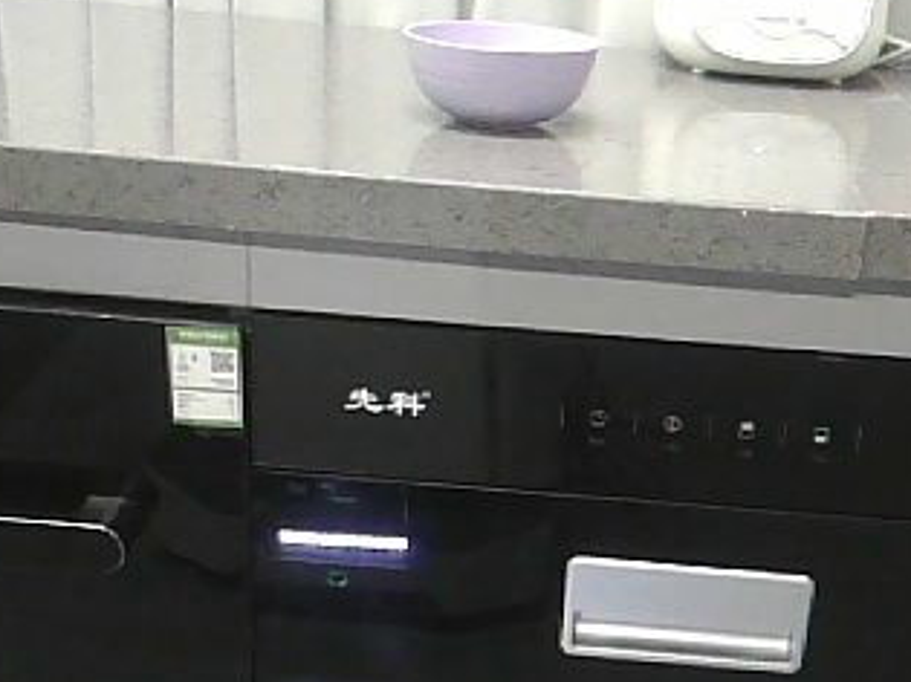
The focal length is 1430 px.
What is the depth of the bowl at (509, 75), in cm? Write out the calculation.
Physical size ≈ 11.7 cm
Edges: (415, 75), (588, 75)
Apparent size = 588 - 415 = 173 px
Distance from the camera = focal length * physical size / apparent size = 1430 * 11.7 / 173 = 96.7 cm
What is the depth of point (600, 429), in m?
0.911
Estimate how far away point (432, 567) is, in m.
0.954
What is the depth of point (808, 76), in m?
1.246
